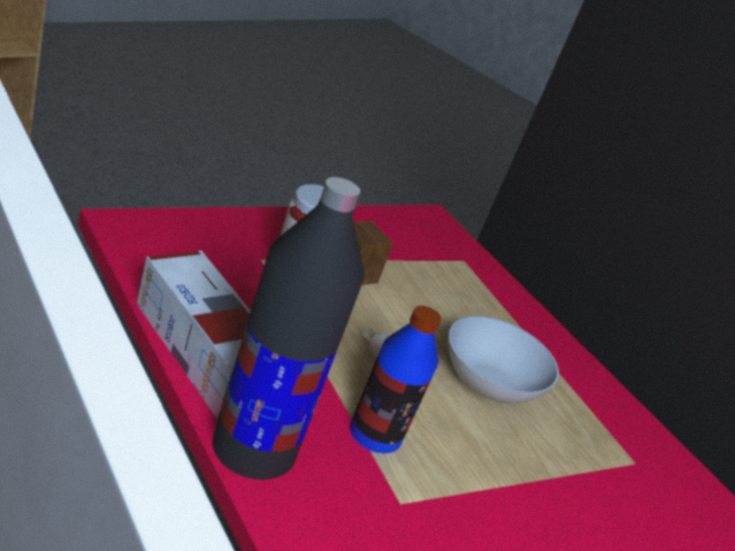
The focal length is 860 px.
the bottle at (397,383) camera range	88 cm
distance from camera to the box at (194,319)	91 cm
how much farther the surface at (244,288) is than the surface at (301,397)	31 cm
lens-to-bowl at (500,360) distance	114 cm
